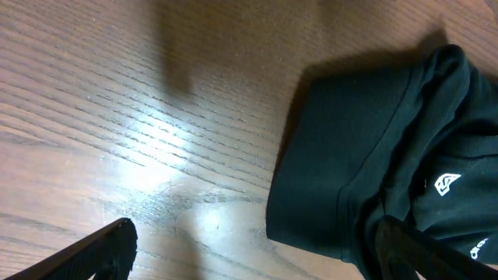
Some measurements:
**How far sideways must you move the gripper to be aligned with the small white tag at [447, 178], in m? Use a full sentence.**
Laterally, the small white tag at [447, 178] lies away from the gripper tips by 0.150 metres right.

**Looking at the image, is the dark cloth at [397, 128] situated on the gripper's left or right? Use a full sentence.**
Relative to my fingers, the dark cloth is on my right.

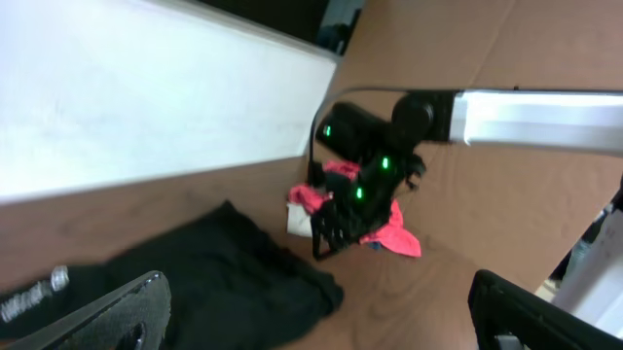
**How far sideways must you move the gripper to be aligned with the dark cloth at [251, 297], in m? Use a full sentence.**
Laterally, the dark cloth lies away from the gripper tips by 0.097 metres left.

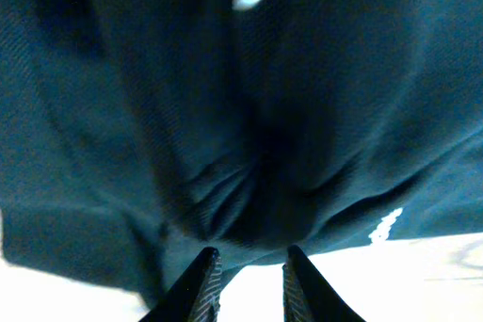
**How far sideways must you move the gripper to be aligned with the dark cloth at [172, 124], in m? Use a full sentence.**
Laterally, the dark cloth lies away from the gripper tips by 0.024 metres left.

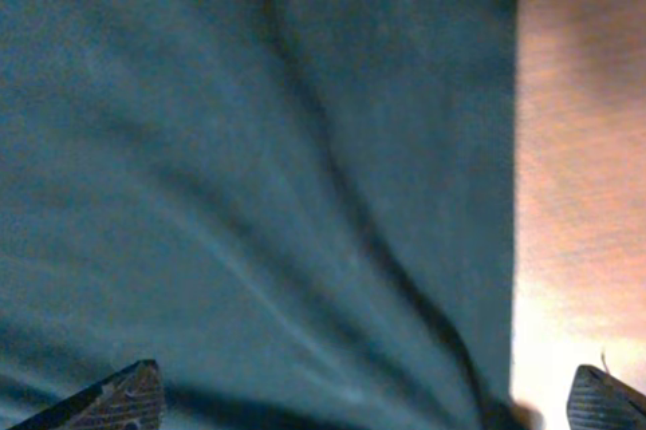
**How far sideways must you move the gripper to be aligned with the dark cloth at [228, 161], in m? Use a full sentence.**
Laterally, the dark cloth lies away from the gripper tips by 0.054 metres left.

